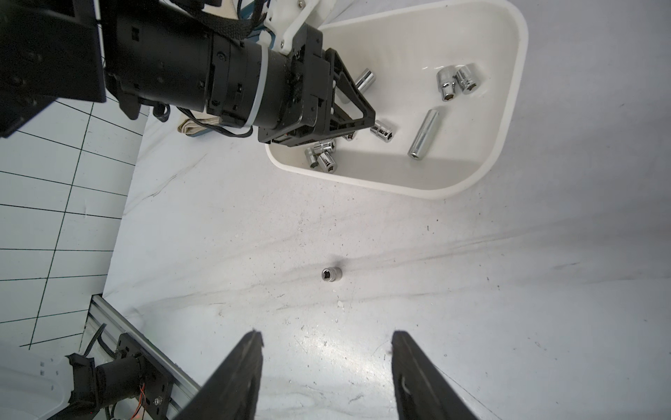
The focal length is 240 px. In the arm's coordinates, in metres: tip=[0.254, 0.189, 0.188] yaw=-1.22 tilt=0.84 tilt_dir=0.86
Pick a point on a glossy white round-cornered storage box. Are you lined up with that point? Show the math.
Glossy white round-cornered storage box: at (418, 28)
Where the gripper would land if lowered vertically: (408, 301)
Error right in the image ≈ 0.037 m
Error up in the image ≈ 0.247 m
Image right, in the arm's axes = (cos(yaw), sin(yaw)) = (cos(-1.22), sin(-1.22)) = (0.344, -0.939)
Image up, in the arm's axes = (-sin(yaw), cos(yaw)) = (0.939, 0.344)
Move = error right × image right + error up × image up = 0.037 × (0.344, -0.939) + 0.247 × (0.939, 0.344) = (0.245, 0.050) m
New position = tip + move = (0.254, 0.189) + (0.245, 0.050) = (0.499, 0.239) m
Distance to move = √(0.245² + 0.050²) = 0.250 m
Lined up (within 0.02 m)? 0.250 ≥ 0.02, so no
